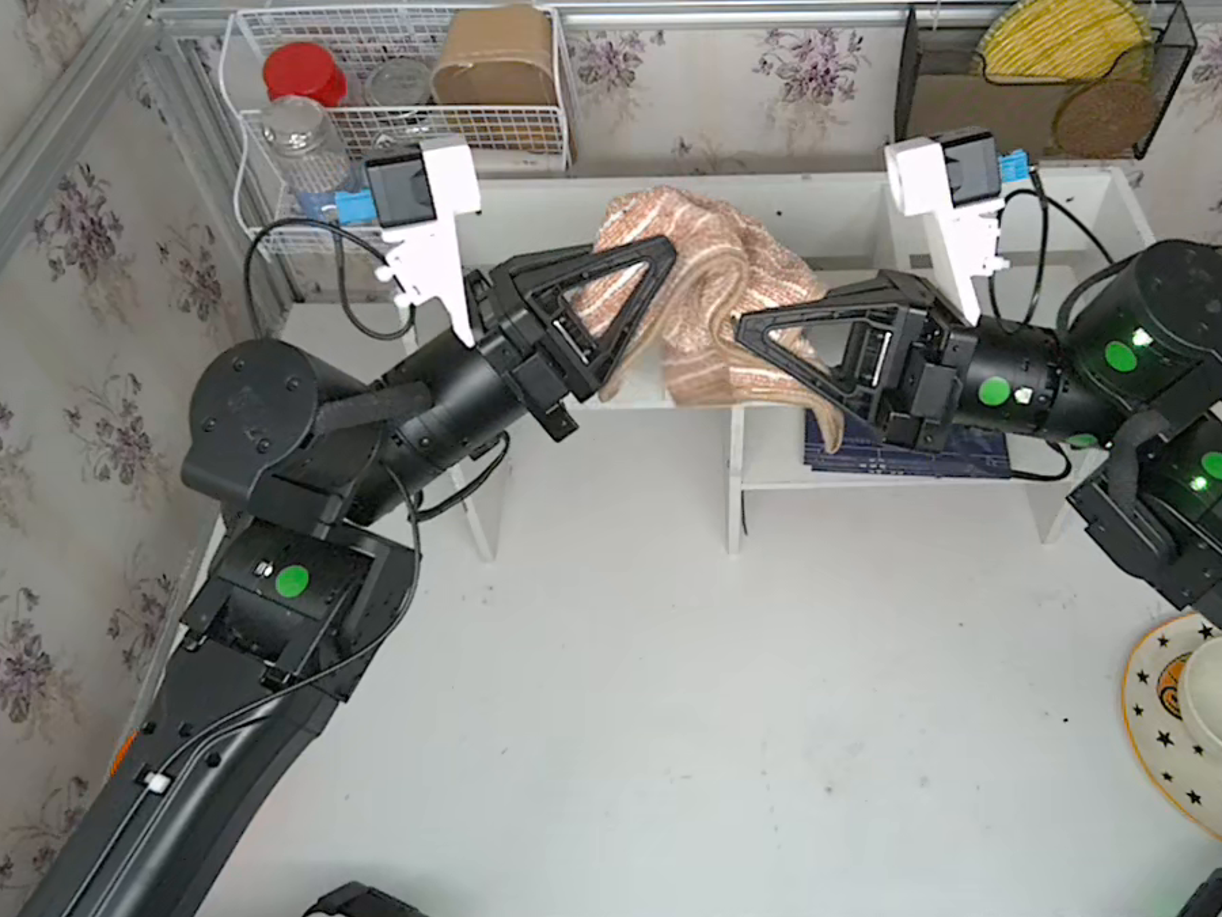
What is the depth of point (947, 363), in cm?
44.9
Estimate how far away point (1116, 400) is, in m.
0.462
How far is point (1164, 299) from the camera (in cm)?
42.4
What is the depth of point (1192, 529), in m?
0.457
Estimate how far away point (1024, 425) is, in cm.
49.4
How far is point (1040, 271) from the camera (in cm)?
45.4
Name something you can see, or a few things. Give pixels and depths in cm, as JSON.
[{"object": "brown cardboard box", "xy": [505, 56], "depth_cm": 88.4}, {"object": "yellow woven mat", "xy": [1050, 38], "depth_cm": 96.7}, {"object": "round brown woven coaster", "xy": [1100, 118], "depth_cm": 99.1}]
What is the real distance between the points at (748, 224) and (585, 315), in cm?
9.8
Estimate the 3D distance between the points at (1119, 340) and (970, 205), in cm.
9.0
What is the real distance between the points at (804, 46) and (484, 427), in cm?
70.1
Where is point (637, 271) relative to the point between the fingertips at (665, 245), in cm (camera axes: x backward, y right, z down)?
0.7, -1.4, 1.4
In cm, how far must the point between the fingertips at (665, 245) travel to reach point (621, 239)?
2.4
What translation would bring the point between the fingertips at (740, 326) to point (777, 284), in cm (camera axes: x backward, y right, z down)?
0.1, 1.8, -2.1
